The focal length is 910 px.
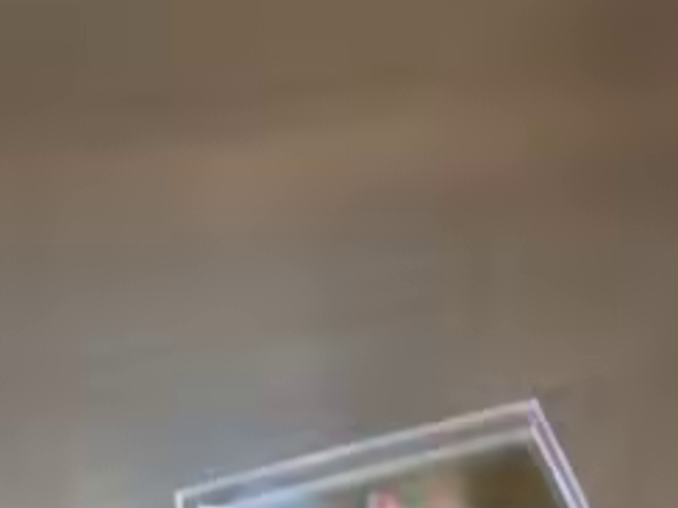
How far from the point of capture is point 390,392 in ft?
1.833

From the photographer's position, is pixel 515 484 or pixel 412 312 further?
pixel 412 312

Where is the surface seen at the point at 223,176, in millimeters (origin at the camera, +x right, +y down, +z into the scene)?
(-80, -52, 612)

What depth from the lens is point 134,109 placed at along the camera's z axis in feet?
2.015

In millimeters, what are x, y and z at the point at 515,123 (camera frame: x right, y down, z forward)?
(124, -95, 700)

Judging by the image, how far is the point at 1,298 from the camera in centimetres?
52.4

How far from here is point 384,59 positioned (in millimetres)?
663

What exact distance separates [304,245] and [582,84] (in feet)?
0.906

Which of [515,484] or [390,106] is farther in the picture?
[390,106]

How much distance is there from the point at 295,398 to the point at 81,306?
141mm

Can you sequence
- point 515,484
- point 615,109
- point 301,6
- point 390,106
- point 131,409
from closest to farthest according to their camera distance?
point 515,484
point 131,409
point 301,6
point 390,106
point 615,109

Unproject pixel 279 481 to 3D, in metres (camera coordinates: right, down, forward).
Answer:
(-0.029, 0.106, 0.417)

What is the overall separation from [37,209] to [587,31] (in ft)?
1.383

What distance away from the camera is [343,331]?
22.54 inches

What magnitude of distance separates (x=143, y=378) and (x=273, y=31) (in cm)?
24.3

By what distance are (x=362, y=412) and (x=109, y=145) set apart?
9.63 inches

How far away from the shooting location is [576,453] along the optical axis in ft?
1.868

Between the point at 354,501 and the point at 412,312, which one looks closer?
the point at 354,501

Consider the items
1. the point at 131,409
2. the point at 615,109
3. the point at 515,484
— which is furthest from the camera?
the point at 615,109

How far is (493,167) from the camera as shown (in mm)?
673

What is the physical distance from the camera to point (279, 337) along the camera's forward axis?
0.559 m

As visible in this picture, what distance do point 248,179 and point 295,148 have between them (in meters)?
0.045

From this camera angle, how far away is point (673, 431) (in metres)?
0.594
